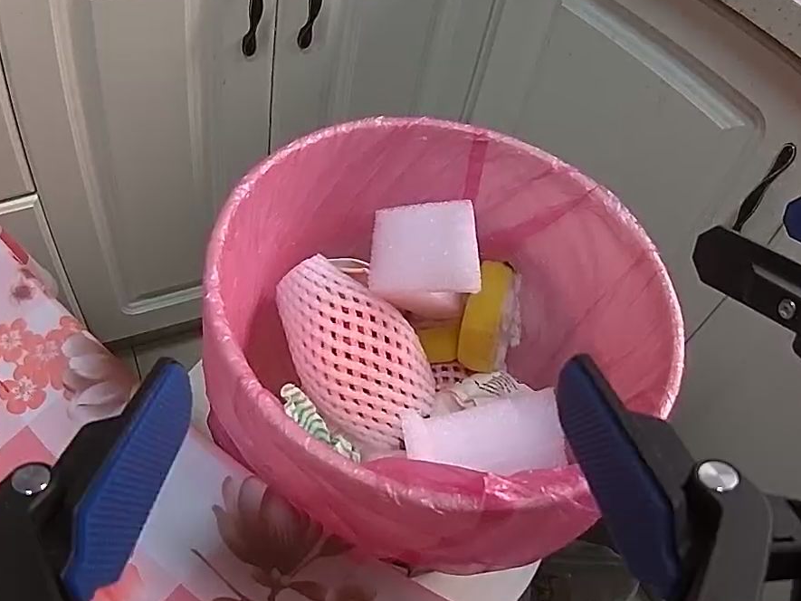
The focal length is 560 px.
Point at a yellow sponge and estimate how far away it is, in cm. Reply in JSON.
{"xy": [491, 310], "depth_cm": 34.1}
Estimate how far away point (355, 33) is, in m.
0.627
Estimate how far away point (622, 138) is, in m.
0.566
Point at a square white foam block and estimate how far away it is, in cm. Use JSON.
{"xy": [424, 248], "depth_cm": 31.2}
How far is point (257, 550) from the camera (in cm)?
21.1
